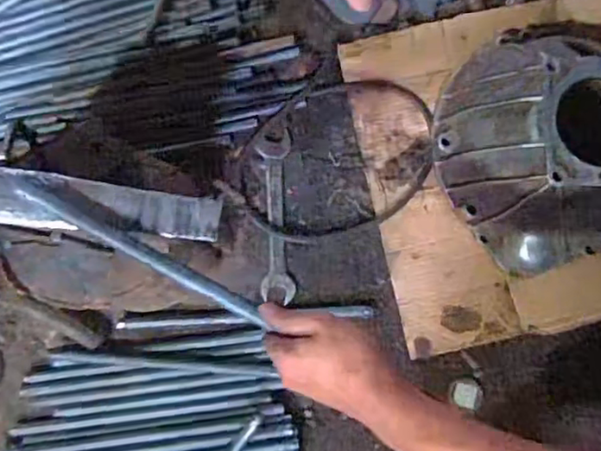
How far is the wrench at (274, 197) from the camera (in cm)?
84.6
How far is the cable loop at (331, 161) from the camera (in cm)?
84.9
